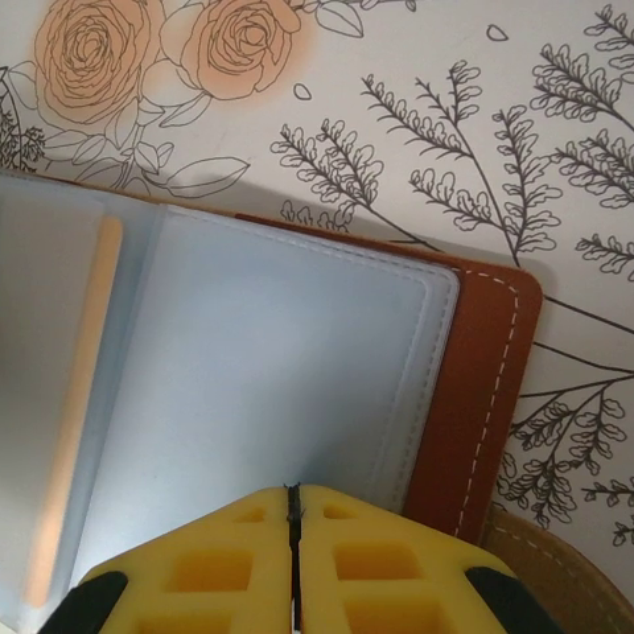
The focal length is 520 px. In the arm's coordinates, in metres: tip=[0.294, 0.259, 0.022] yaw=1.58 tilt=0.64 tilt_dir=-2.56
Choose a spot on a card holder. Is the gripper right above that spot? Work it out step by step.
Card holder: at (297, 358)
Spot straight below the gripper: (311, 500)
Error right in the picture: about 0.002 m
Error up in the picture: about 0.028 m
Picture right, in the arm's axes = (cos(yaw), sin(yaw)) = (cos(1.58), sin(1.58)) = (-0.009, 1.000)
Picture up, in the arm's axes = (-sin(yaw), cos(yaw)) = (-1.000, -0.009)
Move = error right * picture right + error up * picture up = 0.002 * (-0.009, 1.000) + 0.028 * (-1.000, -0.009) = (-0.028, 0.002) m
Goal = tip + move = (0.294, 0.259) + (-0.028, 0.002) = (0.266, 0.261) m
Distance to move = sqrt((-0.028)^2 + 0.002^2) = 0.028 m
Lined up (within 0.02 m)? 0.028 >= 0.02, so no
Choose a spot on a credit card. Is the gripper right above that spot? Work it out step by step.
Credit card: at (79, 398)
Spot straight below the gripper: (311, 500)
Error right in the picture: about -0.046 m
Error up in the picture: about 0.020 m
Picture right, in the arm's axes = (cos(yaw), sin(yaw)) = (cos(1.58), sin(1.58)) = (-0.009, 1.000)
Picture up, in the arm's axes = (-sin(yaw), cos(yaw)) = (-1.000, -0.009)
Move = error right * picture right + error up * picture up = -0.046 * (-0.009, 1.000) + 0.020 * (-1.000, -0.009) = (-0.020, -0.046) m
Goal = tip + move = (0.294, 0.259) + (-0.020, -0.046) = (0.274, 0.213) m
Distance to move = sqrt((-0.020)^2 + (-0.046)^2) = 0.050 m
Lined up (within 0.02 m)? 0.050 >= 0.02, so no
